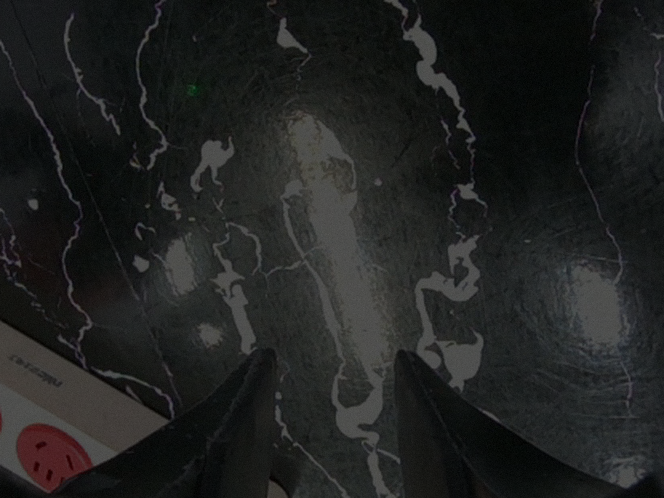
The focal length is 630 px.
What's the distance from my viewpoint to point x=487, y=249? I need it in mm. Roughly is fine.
About 198 millimeters.

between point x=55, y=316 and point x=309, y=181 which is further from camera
Point x=55, y=316.

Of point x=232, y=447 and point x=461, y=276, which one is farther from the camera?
Point x=461, y=276.

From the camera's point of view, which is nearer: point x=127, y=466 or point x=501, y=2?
Point x=127, y=466.

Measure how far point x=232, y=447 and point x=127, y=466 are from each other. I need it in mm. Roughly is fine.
About 16 millimeters.

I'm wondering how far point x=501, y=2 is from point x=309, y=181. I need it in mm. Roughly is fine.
About 78 millimeters.

